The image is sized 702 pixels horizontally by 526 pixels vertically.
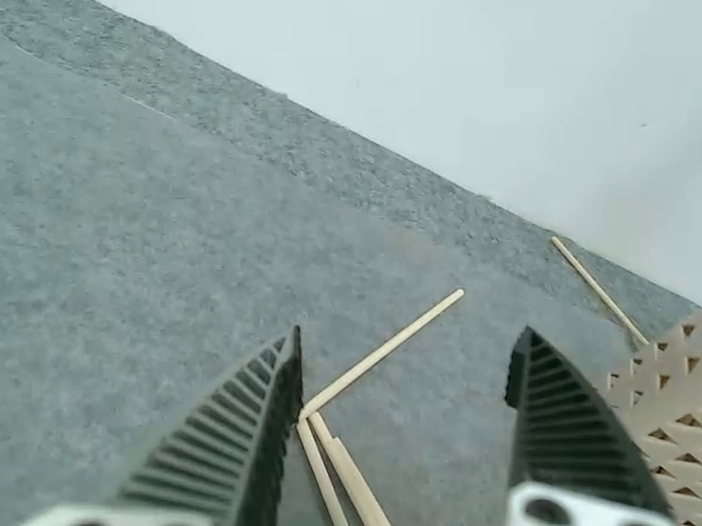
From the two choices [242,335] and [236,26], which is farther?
[236,26]

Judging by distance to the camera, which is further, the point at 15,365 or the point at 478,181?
the point at 478,181

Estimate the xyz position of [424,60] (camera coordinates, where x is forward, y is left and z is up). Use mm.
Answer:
(427, -58, 162)

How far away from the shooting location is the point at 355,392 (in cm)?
24.2

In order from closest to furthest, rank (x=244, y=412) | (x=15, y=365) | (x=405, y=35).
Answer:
(x=244, y=412) → (x=15, y=365) → (x=405, y=35)

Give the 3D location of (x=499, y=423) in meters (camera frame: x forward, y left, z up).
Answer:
(0.284, -0.077, -0.084)

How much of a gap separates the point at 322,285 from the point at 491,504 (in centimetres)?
13.0

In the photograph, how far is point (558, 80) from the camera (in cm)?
43.7

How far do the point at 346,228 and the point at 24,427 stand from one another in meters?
0.178

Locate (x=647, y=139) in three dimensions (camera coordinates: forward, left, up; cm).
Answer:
(47.2, -25.7, 10.7)

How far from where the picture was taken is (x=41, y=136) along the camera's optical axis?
0.767 feet

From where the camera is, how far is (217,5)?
0.382 metres

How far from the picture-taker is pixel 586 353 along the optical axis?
365 millimetres

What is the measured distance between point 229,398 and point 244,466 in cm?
1.6

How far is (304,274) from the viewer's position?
263mm

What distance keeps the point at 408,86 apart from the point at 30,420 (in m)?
0.367

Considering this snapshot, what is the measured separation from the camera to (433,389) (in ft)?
0.884

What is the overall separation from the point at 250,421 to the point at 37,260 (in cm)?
15.0

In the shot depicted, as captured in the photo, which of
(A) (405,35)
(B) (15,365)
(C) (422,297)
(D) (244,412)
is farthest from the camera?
(A) (405,35)

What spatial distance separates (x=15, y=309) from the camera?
0.619 feet

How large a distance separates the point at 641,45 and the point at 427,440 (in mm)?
349

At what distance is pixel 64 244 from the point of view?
211 mm
